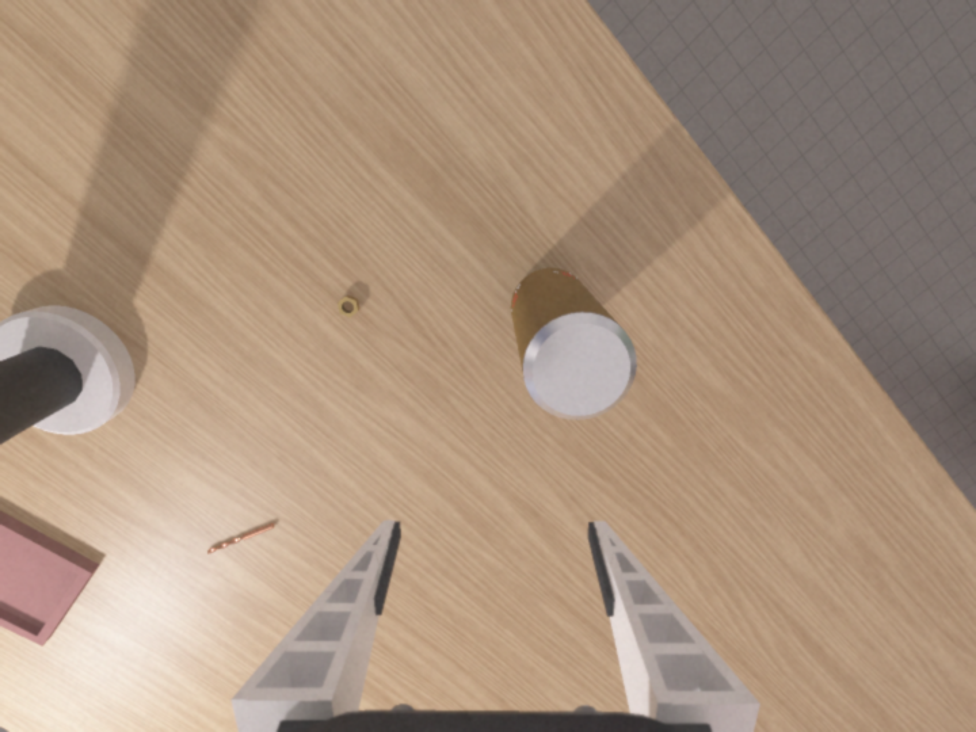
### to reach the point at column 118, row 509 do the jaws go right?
no

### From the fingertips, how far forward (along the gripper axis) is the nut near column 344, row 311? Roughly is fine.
21 cm

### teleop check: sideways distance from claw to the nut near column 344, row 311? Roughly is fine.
10 cm to the left

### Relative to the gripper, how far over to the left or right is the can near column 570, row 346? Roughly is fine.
3 cm to the right

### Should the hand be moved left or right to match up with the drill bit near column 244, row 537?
left

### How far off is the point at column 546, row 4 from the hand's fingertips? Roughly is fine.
30 cm

